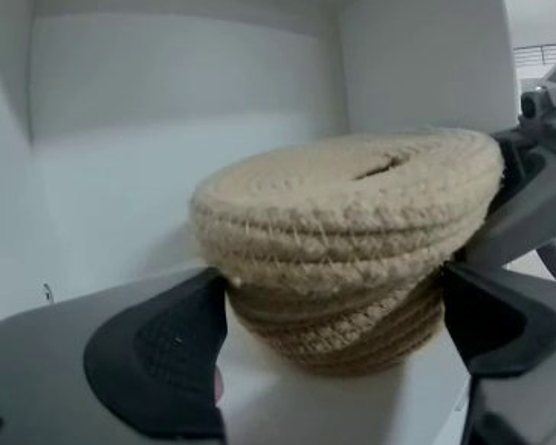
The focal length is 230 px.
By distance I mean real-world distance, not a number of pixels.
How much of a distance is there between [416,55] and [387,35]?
54 millimetres

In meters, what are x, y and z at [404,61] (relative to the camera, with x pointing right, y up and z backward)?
(0.151, 0.198, -0.210)

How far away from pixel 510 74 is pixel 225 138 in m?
0.318

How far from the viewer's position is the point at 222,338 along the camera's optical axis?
11.2cm

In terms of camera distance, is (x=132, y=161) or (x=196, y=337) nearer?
(x=196, y=337)

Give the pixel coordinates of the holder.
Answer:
[342,220]

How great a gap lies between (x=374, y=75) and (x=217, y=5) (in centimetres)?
22.1

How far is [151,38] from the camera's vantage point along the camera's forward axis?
17.1cm

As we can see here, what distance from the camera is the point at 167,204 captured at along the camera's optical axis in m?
0.231

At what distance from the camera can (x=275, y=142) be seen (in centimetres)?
27.8

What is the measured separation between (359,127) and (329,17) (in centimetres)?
18.1

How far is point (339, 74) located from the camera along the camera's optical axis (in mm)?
293

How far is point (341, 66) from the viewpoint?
0.288 meters

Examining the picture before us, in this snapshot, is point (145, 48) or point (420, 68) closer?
point (145, 48)

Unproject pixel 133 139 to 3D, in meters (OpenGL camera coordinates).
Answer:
(-0.137, 0.068, -0.198)

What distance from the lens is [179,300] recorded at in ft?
0.279

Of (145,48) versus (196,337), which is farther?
(145,48)

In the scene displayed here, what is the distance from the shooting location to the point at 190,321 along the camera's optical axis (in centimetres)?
9.0
